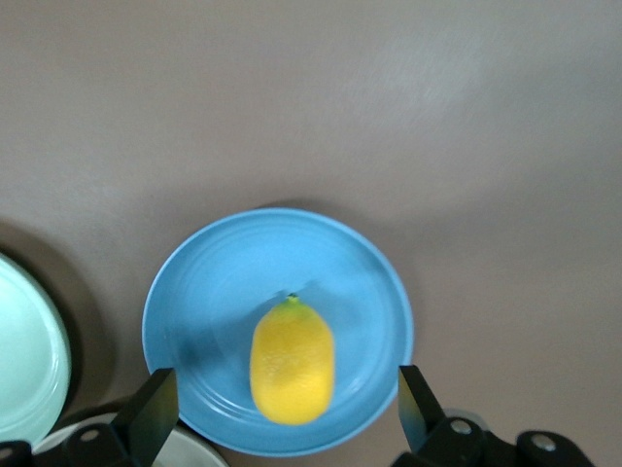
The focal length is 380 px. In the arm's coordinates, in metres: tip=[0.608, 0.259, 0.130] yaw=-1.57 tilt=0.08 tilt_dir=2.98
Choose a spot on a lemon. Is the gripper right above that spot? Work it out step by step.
Lemon: pixel (293, 352)
Where the gripper would land: (299, 284)
Offset right in the picture ≈ -0.002 m
Offset up in the picture ≈ -0.027 m
Picture right, in the arm's axes = (cos(yaw), sin(yaw)) = (cos(-1.57), sin(-1.57)) = (0.001, -1.000)
Picture up, in the arm's axes = (-sin(yaw), cos(yaw)) = (1.000, 0.001)
Move = offset right * picture right + offset up * picture up = -0.002 * (0.001, -1.000) + (-0.027) * (1.000, 0.001) = (-0.027, 0.002) m
Target = tip + move = (0.608, 0.259) + (-0.027, 0.002) = (0.581, 0.261) m
Distance to move = sqrt((-0.027)^2 + 0.002^2) = 0.027 m
Lined up (within 0.02 m)? 0.027 >= 0.02, so no
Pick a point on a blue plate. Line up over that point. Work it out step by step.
Blue plate: pixel (240, 265)
Where the gripper would land: (299, 284)
Offset right in the picture ≈ -0.042 m
Offset up in the picture ≈ 0.016 m
Picture right, in the arm's axes = (cos(yaw), sin(yaw)) = (cos(-1.57), sin(-1.57)) = (0.001, -1.000)
Picture up, in the arm's axes = (-sin(yaw), cos(yaw)) = (1.000, 0.001)
Move = offset right * picture right + offset up * picture up = -0.042 * (0.001, -1.000) + 0.016 * (1.000, 0.001) = (0.016, 0.042) m
Target = tip + move = (0.608, 0.259) + (0.016, 0.042) = (0.624, 0.301) m
Distance to move = sqrt(0.016^2 + 0.042^2) = 0.045 m
Already lined up (within 0.02 m)? 0.045 >= 0.02, so no
